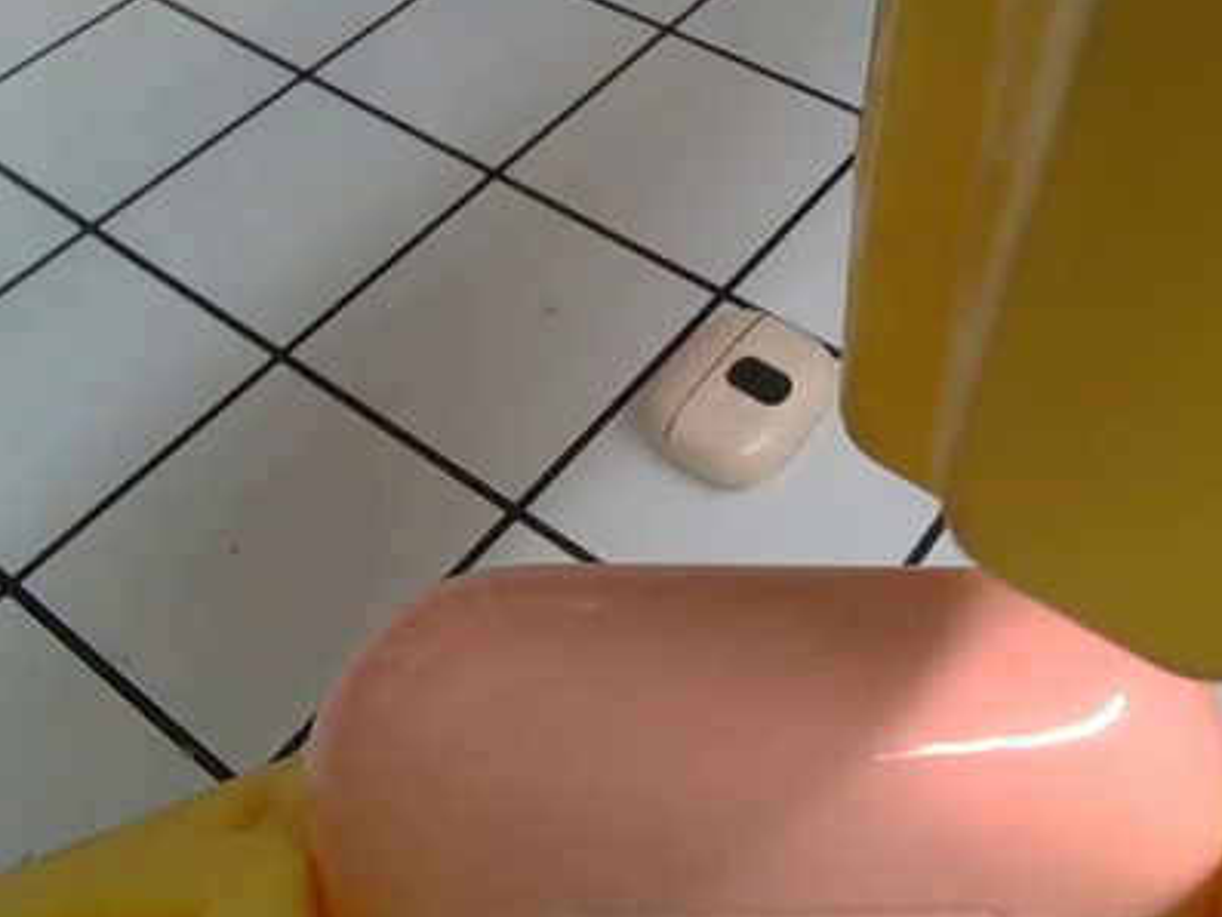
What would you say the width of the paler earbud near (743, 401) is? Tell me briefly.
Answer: Looks like 4.4 centimeters.
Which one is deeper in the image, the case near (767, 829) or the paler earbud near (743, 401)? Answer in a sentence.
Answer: The paler earbud is further away.
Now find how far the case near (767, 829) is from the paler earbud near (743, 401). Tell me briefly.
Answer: roughly 27.2 centimeters
